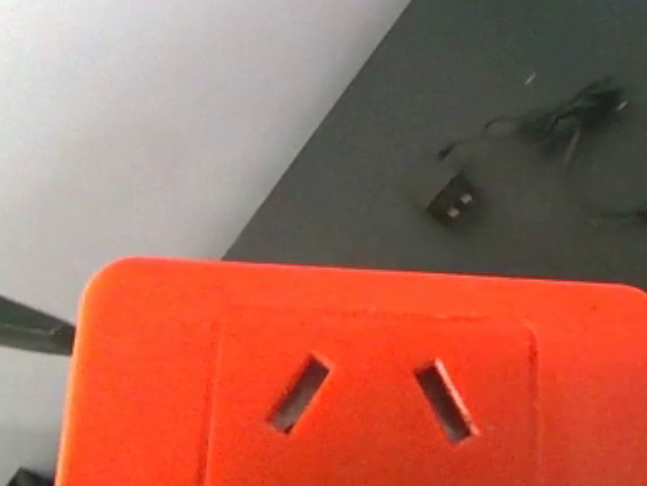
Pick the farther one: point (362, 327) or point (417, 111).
Point (417, 111).
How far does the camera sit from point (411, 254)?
~547 mm.
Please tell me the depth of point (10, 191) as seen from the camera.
~652 mm.
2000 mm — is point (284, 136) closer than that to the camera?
Yes.
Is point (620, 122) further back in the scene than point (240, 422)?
Yes.
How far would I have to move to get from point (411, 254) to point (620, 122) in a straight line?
~160 mm.
